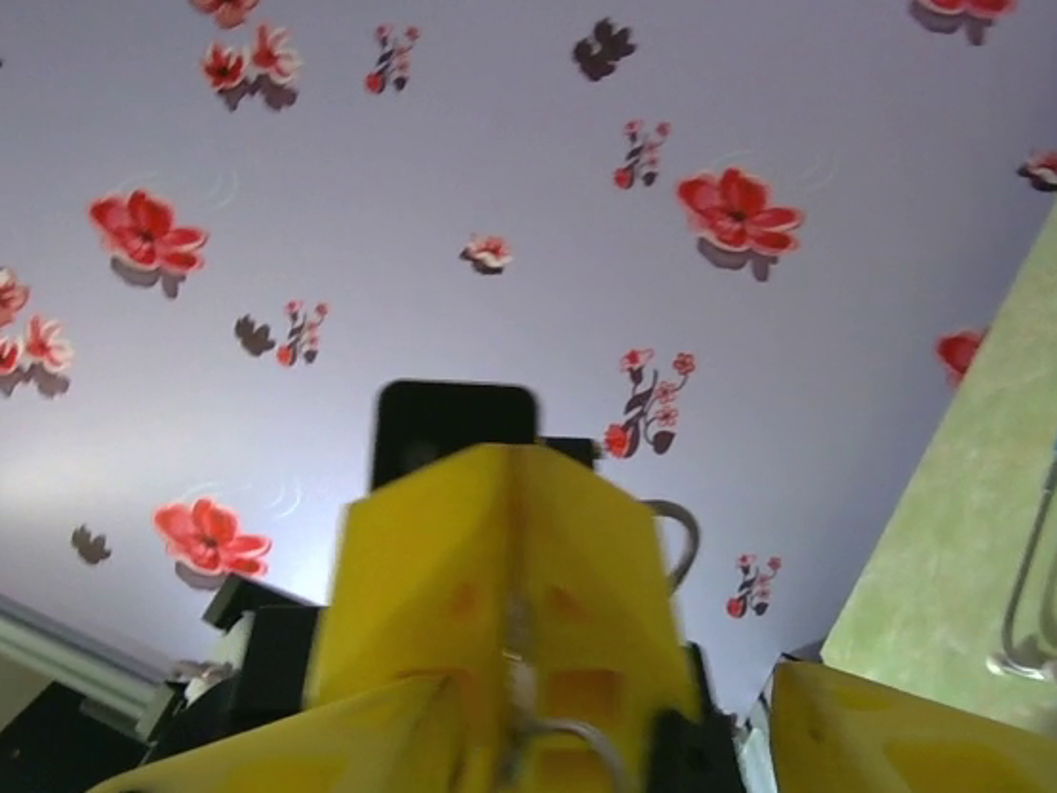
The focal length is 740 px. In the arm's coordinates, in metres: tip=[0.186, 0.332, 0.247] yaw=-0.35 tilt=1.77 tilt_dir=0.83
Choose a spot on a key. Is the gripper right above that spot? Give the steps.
Key: pixel (518, 652)
Spot straight below the gripper: (613, 703)
Error right in the image ≈ 0.002 m
Error up in the image ≈ -0.005 m (measured in the arm's xy plane; from this camera angle, the point appears above the landing spot)
Image right, in the arm's axes = (cos(yaw), sin(yaw)) = (cos(-0.35), sin(-0.35)) = (0.939, -0.343)
Image up, in the arm's axes = (-sin(yaw), cos(yaw)) = (0.343, 0.939)
Move = error right * image right + error up * image up = 0.002 * (0.939, -0.343) + (-0.005) * (0.343, 0.939) = (0.000, -0.005) m
New position = tip + move = (0.186, 0.332) + (0.000, -0.005) = (0.186, 0.327) m
Length of the move = sqrt(0.000^2 + (-0.005)^2) = 0.005 m
Lined up (within 0.02 m)? 0.005 < 0.02, so yes
